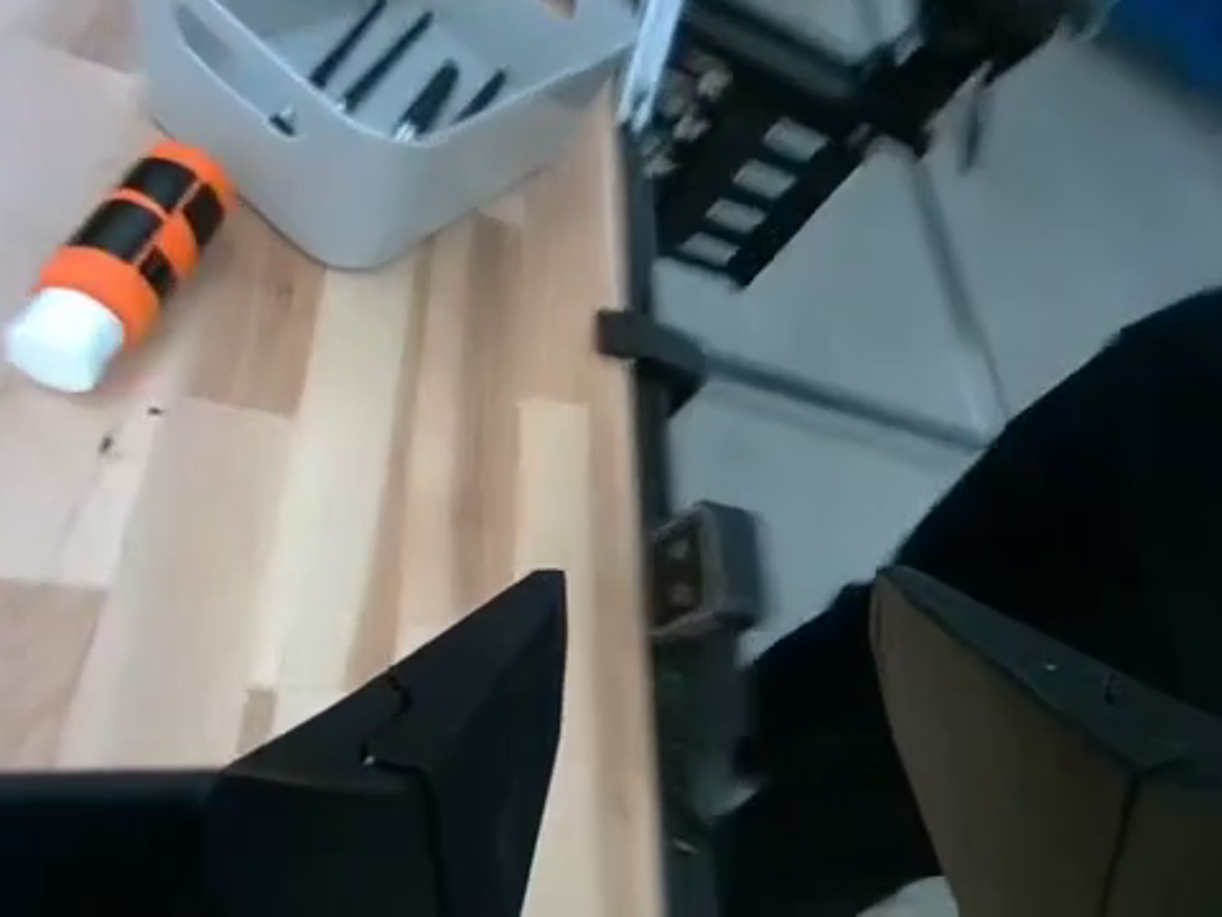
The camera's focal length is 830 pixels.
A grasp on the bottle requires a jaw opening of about 34 mm.
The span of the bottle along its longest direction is 102 mm.
